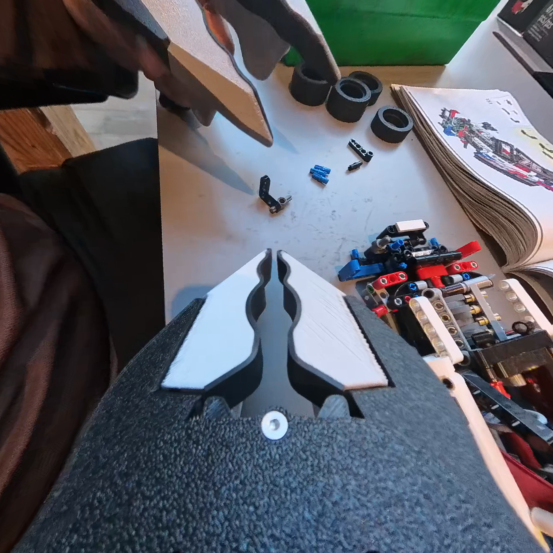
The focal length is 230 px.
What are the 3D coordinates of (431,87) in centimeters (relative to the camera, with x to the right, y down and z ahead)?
(21.2, -25.8, 31.7)

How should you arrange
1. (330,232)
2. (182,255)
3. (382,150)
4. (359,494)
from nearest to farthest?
(359,494) < (182,255) < (330,232) < (382,150)

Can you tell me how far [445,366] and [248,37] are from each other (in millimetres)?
243

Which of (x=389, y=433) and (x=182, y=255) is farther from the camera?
(x=182, y=255)

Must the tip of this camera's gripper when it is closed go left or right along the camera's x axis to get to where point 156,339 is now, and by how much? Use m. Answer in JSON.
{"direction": "left", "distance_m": 0.039}

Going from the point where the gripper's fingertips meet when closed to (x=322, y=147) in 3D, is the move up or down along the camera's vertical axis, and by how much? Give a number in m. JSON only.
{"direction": "up", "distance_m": 0.119}

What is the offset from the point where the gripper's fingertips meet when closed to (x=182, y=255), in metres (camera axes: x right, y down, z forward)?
(-0.069, -0.001, 0.019)

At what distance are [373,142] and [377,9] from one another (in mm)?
144

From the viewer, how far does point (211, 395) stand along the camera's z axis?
0.205 ft

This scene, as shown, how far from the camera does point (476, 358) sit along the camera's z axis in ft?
0.40

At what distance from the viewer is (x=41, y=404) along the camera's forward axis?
0.478 feet

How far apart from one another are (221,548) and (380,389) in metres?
0.05

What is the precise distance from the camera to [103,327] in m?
0.21

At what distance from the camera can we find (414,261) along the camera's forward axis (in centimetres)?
16.1

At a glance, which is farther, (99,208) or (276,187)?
(99,208)

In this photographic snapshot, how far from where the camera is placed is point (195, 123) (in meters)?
0.22

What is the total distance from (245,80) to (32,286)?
189mm

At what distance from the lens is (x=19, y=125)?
59.8 cm

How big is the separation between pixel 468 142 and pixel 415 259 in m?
0.20

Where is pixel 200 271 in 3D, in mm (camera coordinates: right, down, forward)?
(-55, -4, 169)

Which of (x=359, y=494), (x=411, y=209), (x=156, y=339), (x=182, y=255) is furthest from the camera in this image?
(x=411, y=209)

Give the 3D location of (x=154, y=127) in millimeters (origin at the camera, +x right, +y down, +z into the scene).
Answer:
(-580, -710, 1104)

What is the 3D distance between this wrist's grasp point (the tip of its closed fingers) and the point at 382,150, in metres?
0.20

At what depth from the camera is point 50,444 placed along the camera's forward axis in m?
0.15

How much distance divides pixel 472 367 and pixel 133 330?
0.26m

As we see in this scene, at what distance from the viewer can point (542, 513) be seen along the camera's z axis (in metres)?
0.10
